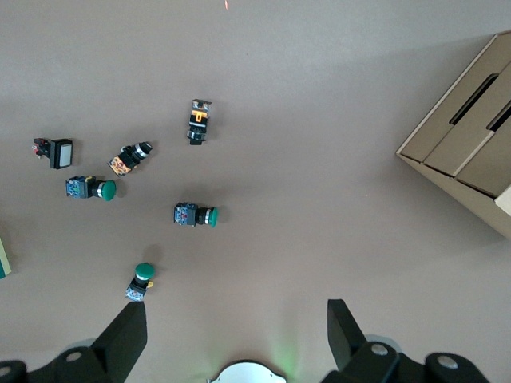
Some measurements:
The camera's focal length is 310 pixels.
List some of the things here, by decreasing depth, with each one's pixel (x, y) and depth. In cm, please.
- small bottle teal cap: [144, 270]; 61.6 cm
- small bottle teal cap: [214, 212]; 57.6 cm
- small bottle teal cap: [108, 189]; 56.1 cm
- black white plastic object: [59, 152]; 53.1 cm
- beige drawer box: [462, 145]; 41.9 cm

